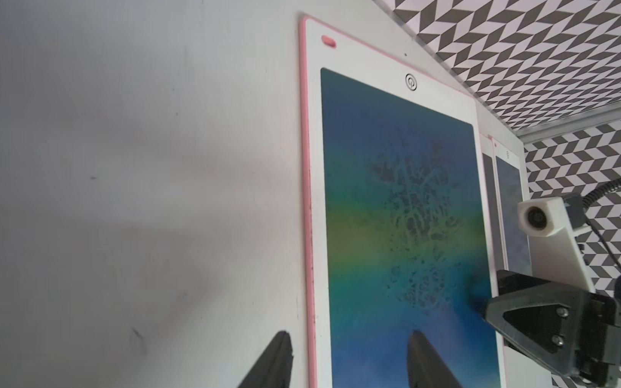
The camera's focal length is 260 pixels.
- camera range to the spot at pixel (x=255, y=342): 0.14 m
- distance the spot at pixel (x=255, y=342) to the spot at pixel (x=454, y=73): 0.47 m
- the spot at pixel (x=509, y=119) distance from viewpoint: 0.56 m
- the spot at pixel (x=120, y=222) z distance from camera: 0.11 m
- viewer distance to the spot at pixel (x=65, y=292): 0.10 m
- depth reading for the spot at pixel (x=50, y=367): 0.09 m
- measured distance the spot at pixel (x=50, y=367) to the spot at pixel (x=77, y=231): 0.04 m
